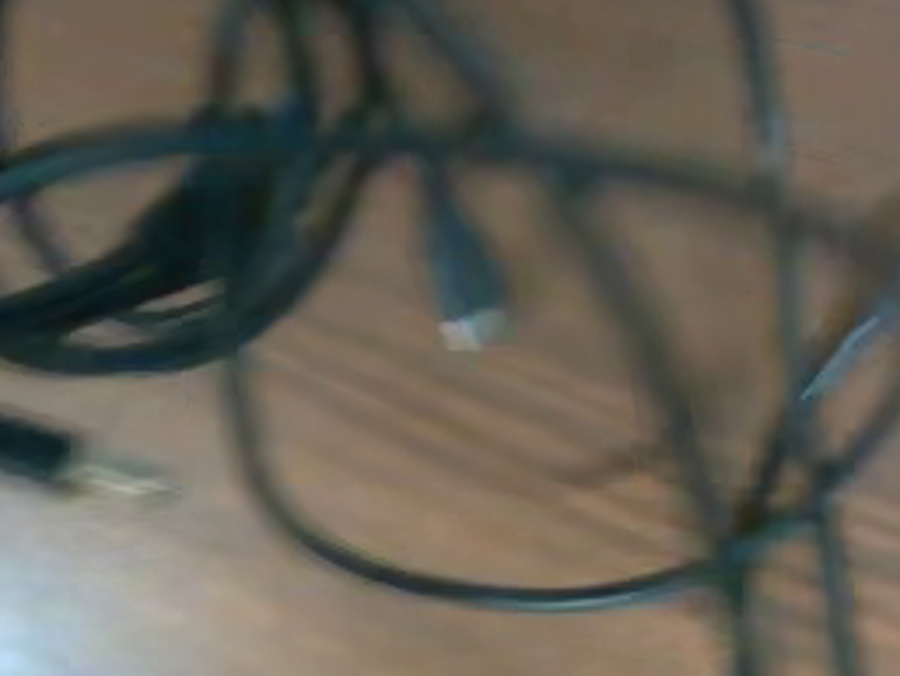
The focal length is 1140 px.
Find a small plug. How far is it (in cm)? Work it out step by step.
Location: (464, 267)
Edges: (447, 177), (482, 349)
Span in the image = sqrt((482 - 447)^2 + (349 - 177)^2) = 176 px
True span: about 5.5 cm
Depth = focal length * true span / span in the image = 1140 * 5.5 / 176 = 35.6 cm
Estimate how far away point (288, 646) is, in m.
0.347
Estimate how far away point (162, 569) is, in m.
0.367
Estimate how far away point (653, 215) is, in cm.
32.5
